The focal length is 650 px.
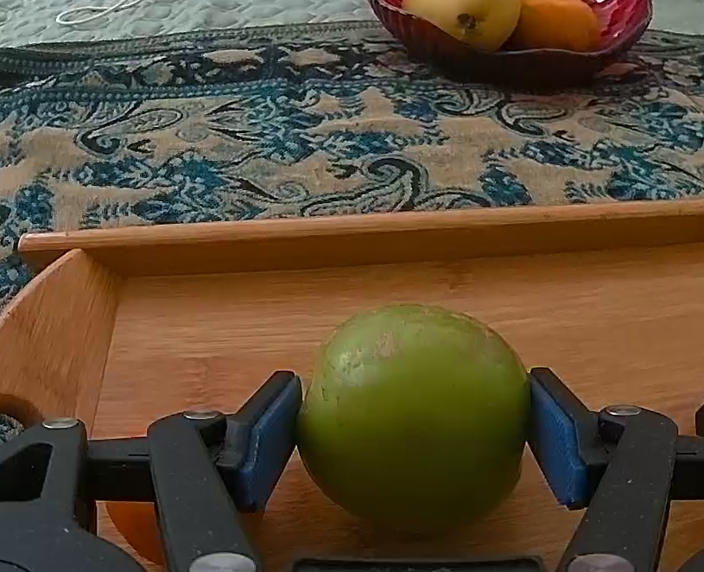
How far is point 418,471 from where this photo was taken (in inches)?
4.98

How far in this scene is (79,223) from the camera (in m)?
0.28

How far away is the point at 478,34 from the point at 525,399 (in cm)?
30.2

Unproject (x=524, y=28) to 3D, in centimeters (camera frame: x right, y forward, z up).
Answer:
(11.5, 40.0, 17.3)

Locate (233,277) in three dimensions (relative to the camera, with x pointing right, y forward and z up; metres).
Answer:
(-0.045, 0.241, 0.003)

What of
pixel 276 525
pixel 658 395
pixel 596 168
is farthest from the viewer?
pixel 596 168

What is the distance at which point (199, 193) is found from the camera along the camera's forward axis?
0.29 meters

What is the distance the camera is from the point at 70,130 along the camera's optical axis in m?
0.33

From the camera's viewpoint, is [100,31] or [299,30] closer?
[299,30]

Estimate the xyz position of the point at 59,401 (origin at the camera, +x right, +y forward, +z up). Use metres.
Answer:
(-0.092, 0.186, -0.037)

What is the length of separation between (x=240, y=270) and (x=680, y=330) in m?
0.17

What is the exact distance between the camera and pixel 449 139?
1.079ft

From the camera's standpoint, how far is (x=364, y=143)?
324mm

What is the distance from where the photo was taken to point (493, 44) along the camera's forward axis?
382 mm

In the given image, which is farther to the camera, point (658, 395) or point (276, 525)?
point (658, 395)

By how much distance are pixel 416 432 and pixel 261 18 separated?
0.46m

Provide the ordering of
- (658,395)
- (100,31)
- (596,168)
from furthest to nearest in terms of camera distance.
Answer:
(100,31) > (596,168) > (658,395)

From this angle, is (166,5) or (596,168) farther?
(166,5)

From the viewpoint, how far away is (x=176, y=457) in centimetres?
9.2

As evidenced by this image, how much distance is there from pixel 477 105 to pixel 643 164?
105 mm

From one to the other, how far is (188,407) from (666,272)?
0.19 metres

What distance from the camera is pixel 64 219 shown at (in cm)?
27.9

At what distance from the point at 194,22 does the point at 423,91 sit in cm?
22.3
